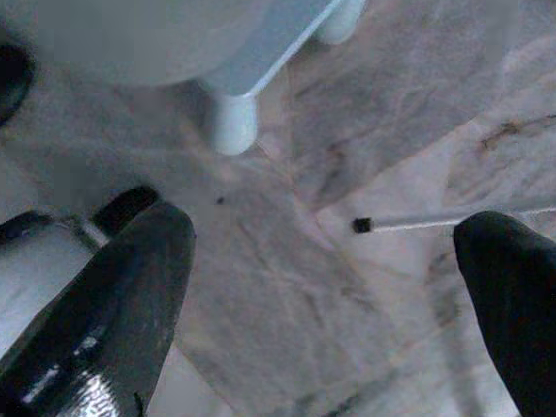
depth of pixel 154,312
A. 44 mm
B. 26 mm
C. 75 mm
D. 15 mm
C.
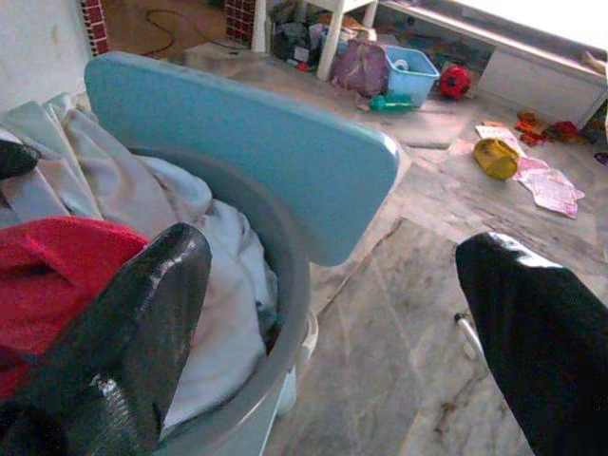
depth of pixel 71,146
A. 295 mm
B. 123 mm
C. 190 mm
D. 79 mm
A.
